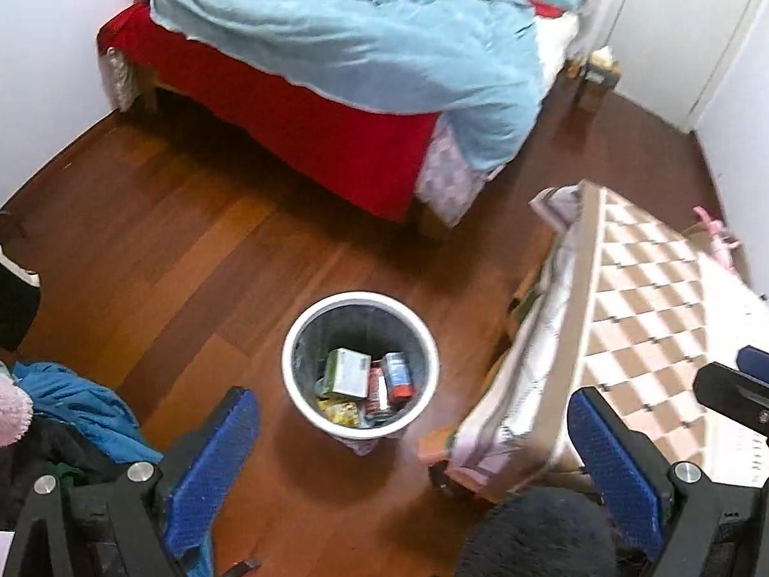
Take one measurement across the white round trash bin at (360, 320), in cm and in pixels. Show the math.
True span ≈ 25.1 cm
Opposite edges: (311, 306), (409, 424)
Span in pixels = √((409 − 311)² + (424 − 306)²) = 153 px
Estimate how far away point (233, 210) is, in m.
1.092
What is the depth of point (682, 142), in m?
2.132
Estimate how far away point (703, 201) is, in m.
1.711
